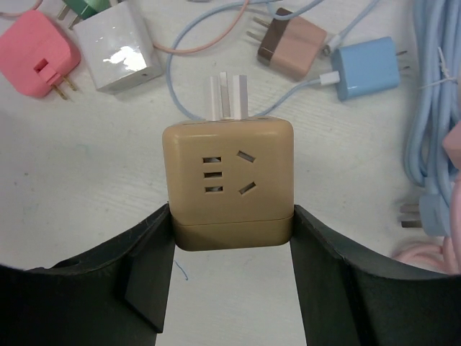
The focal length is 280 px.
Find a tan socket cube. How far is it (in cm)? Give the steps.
Pixel: (229, 167)
Edge pixels: (226, 120), (235, 247)
Size in the image = √((235 − 226)² + (247 − 120)²) = 127 px
True size ≈ 5.6 cm
Depth = focal length × true size / size in the image = 280 × 5.6 / 127 = 12.3 cm
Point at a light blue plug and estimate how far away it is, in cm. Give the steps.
Pixel: (367, 66)
Edge pixels: (340, 74), (397, 61)
Size in the image = √((397 − 340)² + (74 − 61)²) = 58 px
True size ≈ 4.5 cm
Depth = focal length × true size / size in the image = 280 × 4.5 / 58 = 21.7 cm
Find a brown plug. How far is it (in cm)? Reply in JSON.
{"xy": [292, 42], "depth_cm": 22.4}
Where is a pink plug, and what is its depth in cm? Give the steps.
Pixel: (37, 55)
Edge pixels: (14, 87), (65, 36)
Size in the image = √((65 − 14)² + (87 − 36)²) = 72 px
True size ≈ 6.6 cm
Depth = focal length × true size / size in the image = 280 × 6.6 / 72 = 25.7 cm
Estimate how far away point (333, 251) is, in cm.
8.6
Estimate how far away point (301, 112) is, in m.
0.26
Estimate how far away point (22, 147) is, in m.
0.27
